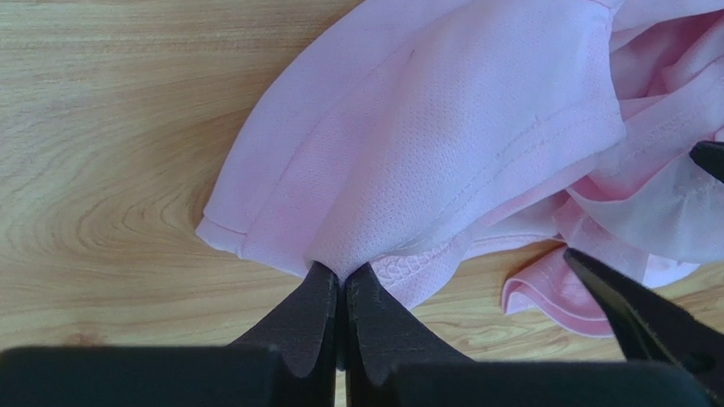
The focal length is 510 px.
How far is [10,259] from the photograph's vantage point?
17.8 cm

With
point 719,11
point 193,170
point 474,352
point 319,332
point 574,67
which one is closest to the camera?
point 319,332

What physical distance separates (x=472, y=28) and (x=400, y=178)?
0.06 metres

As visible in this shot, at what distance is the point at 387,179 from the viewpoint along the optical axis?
13.3 centimetres

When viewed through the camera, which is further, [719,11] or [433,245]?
[719,11]

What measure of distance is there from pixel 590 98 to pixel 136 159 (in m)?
0.16

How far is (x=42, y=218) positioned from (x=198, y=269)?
0.196 feet

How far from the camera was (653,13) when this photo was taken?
0.21m

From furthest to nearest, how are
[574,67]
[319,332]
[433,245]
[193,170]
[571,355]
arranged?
[571,355] → [193,170] → [574,67] → [433,245] → [319,332]

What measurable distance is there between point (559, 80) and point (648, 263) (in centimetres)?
13.7

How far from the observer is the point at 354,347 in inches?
3.03

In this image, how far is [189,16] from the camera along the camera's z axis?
0.577 feet

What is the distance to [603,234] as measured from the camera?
0.783ft

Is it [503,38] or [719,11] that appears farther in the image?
[719,11]

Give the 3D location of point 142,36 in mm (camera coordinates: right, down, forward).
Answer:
(-76, -58, 172)

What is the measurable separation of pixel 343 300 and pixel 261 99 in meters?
0.11

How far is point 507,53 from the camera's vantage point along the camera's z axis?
15.4 centimetres

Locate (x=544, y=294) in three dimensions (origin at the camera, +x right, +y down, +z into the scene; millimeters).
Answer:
(95, 48, 270)

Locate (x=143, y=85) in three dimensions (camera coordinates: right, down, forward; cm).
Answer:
(-7.8, -4.2, 17.7)

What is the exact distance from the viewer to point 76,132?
0.17 meters

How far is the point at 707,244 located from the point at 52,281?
277 mm

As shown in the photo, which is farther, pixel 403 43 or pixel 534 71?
pixel 403 43

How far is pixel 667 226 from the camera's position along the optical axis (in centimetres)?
23.0
